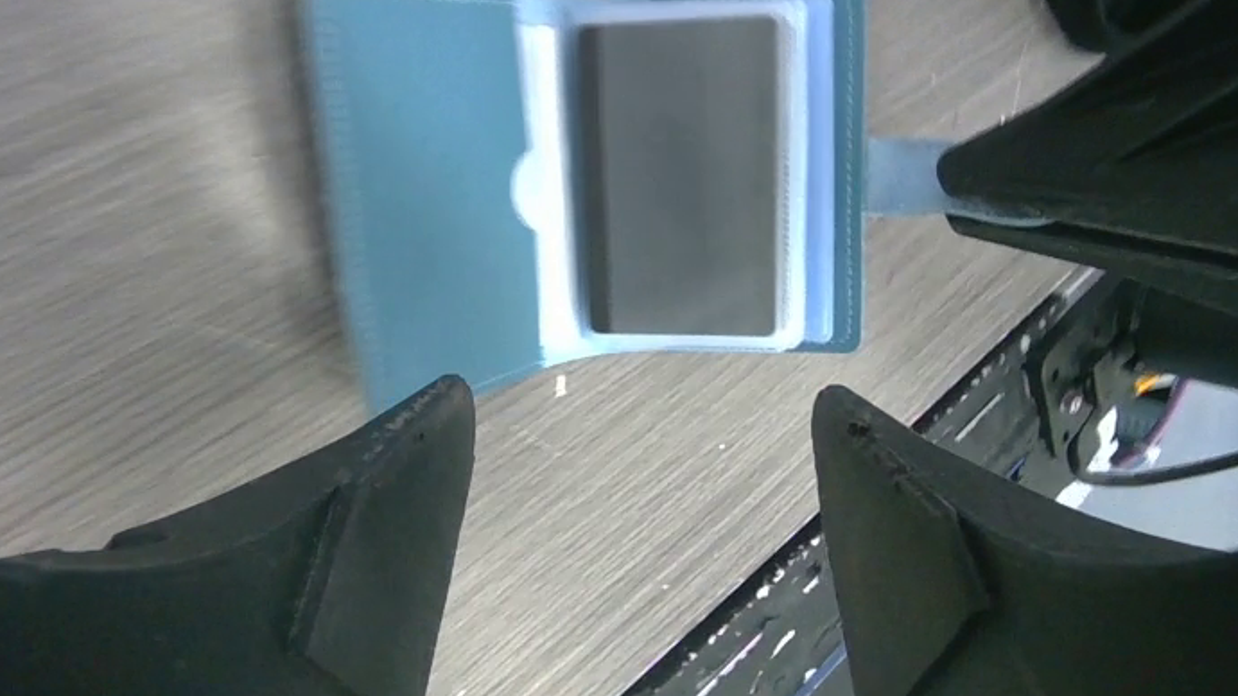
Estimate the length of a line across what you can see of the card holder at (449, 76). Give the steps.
Actual size ≈ 13.5 cm
Edge pixels: (327, 190), (862, 190)
Size in pixels = 862 - 327 = 535 px
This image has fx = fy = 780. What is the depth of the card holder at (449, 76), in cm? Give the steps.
Depth = focal length * actual size / size in pixels = 780 * 13.5 / 535 = 19.7 cm
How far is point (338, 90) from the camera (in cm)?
17.8
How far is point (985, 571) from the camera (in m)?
0.071
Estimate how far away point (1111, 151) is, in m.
0.166
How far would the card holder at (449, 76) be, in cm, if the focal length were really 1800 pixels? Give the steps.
Depth = focal length * actual size / size in pixels = 1800 * 13.5 / 535 = 45.4 cm
